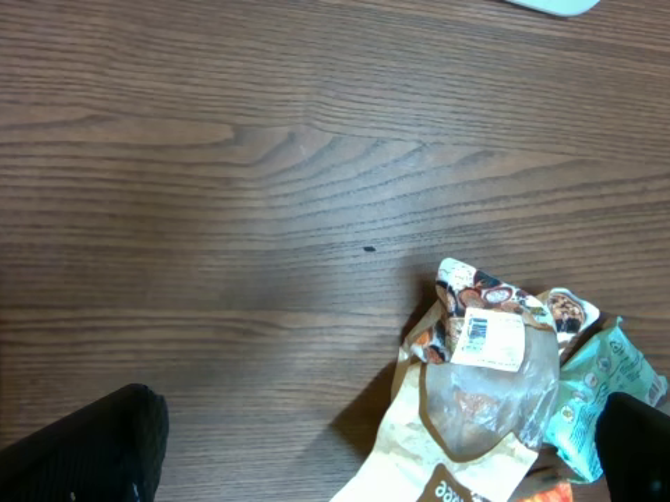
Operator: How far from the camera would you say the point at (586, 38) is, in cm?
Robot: ~33.6 cm
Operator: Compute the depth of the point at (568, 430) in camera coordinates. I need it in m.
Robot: ~0.315 m
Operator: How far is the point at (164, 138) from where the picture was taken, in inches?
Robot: ~11.9 in
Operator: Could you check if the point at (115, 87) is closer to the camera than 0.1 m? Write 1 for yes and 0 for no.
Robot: 0
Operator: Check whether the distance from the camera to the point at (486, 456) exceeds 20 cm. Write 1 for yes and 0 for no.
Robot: 1
